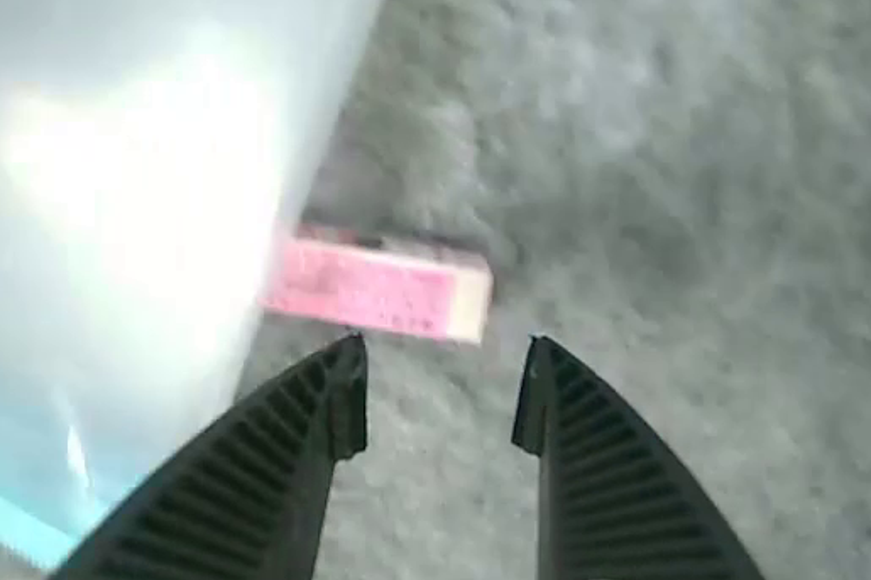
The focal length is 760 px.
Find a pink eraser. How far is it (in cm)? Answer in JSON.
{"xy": [377, 288], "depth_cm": 16.0}
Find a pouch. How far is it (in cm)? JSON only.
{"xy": [100, 92], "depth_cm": 15.9}
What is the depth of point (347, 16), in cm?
15.5
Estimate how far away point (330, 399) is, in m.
0.117
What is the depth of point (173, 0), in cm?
15.4
